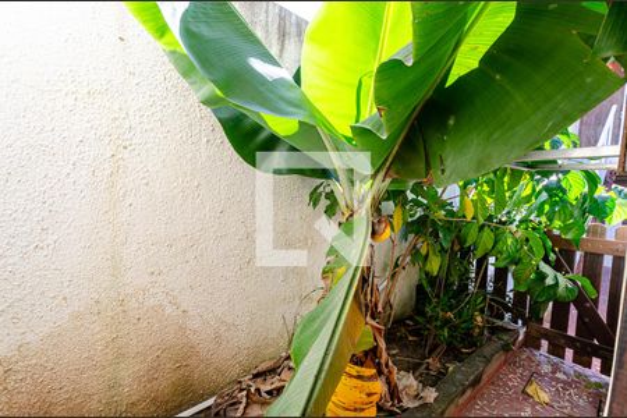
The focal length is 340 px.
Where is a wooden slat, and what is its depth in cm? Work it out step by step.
Position in the image: (580, 301)
Opposite edges: (580, 364), (598, 223)
Size in the image = √((598 − 580)² + (364 − 223)²) = 142 px
Physical size ≈ 90.0 cm
Distance from the camera = focal length × physical size / size in the image = 340 × 90.0 / 142 = 215.5 cm
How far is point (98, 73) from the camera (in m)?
1.050
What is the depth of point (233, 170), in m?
1.371
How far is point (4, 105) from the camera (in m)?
0.944
